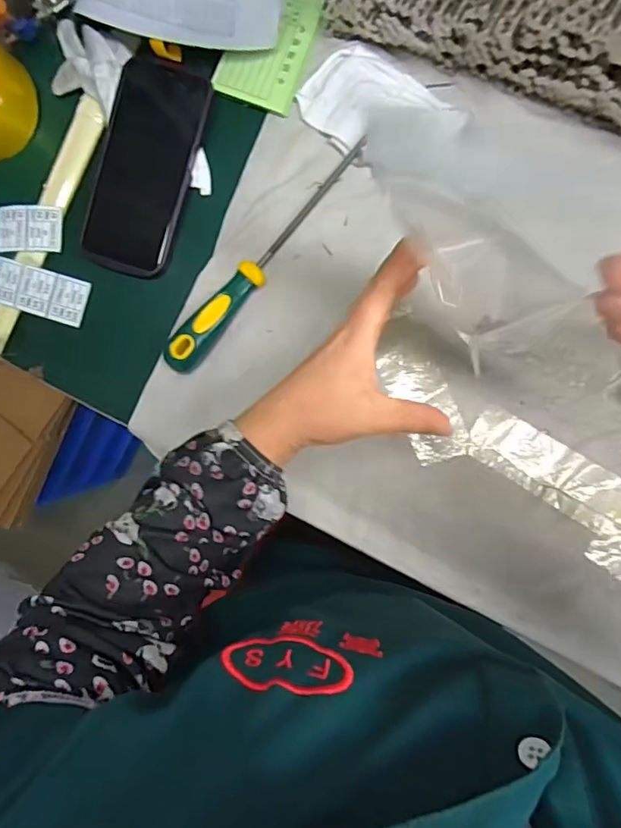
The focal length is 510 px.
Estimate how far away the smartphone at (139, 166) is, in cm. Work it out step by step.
Edge pixels: (172, 62), (116, 272)
Real size across the line of sight: about 18.4 cm
Size in pixels = sqrt((172 - 116)^2 + (272 - 62)^2) = 217 px
Distance = focal length * real size / size in pixels = 510 * 18.4 / 217 = 43.2 cm
